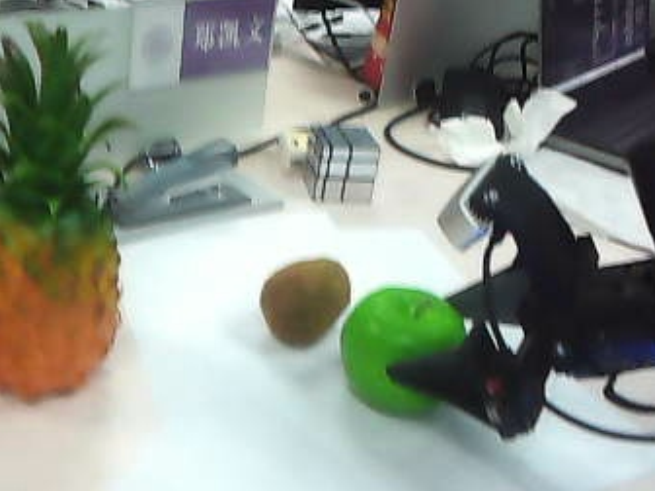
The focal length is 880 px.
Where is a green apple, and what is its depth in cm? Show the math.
Position in the image: (394, 326)
Opposite edges: (370, 407), (421, 291)
Size in the image = sqrt((421 - 370)**2 + (407 - 291)**2) = 127 px
Physical size ~ 8.0 cm
Distance from the camera = focal length * physical size / size in the image = 880 * 8.0 / 127 = 55.4 cm
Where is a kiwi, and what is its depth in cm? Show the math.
Position in the image: (303, 301)
Opposite edges: (265, 322), (347, 281)
Size in the image = sqrt((347 - 265)**2 + (322 - 281)**2) = 92 px
Physical size ~ 6.5 cm
Distance from the camera = focal length * physical size / size in the image = 880 * 6.5 / 92 = 62.2 cm
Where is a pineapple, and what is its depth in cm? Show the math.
Position in the image: (39, 254)
Opposite edges: (33, 398), (44, 28)
Size in the image = sqrt((44 - 33)**2 + (398 - 28)**2) = 370 px
Physical size ~ 22.0 cm
Distance from the camera = focal length * physical size / size in the image = 880 * 22.0 / 370 = 52.3 cm
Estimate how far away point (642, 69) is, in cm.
124.4
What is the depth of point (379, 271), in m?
0.73
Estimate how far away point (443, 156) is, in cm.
97.6
